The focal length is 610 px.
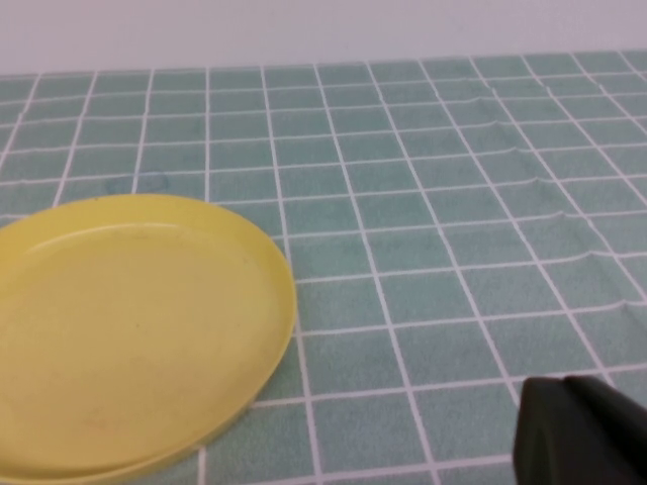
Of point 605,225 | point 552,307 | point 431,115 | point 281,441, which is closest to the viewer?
point 281,441

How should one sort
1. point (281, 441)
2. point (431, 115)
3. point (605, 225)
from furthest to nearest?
point (431, 115) > point (605, 225) > point (281, 441)

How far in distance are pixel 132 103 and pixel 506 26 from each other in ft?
0.981

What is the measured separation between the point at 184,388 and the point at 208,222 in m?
0.105

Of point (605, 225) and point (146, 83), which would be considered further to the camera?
point (146, 83)

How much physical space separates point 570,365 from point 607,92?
0.916 ft

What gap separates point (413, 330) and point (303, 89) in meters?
0.240

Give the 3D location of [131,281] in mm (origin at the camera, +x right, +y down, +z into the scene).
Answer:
(-95, 16, 317)

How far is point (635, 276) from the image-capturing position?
33.1 centimetres

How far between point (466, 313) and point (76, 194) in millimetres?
236

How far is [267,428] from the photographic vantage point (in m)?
0.258

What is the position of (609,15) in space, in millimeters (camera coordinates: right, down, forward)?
(239, -191, 501)

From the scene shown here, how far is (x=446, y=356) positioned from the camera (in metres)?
0.288

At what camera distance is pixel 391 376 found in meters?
0.278

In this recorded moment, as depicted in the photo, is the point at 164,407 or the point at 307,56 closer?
the point at 164,407

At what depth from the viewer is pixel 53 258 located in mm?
328

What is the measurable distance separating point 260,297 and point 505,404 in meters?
0.127

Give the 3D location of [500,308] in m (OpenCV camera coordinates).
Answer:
(0.094, 0.030, 0.310)

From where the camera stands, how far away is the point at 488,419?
0.867 feet

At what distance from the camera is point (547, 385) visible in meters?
0.107

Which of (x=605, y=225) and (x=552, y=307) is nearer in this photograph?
(x=552, y=307)

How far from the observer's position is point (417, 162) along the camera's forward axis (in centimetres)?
40.1

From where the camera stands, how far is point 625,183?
1.287 feet
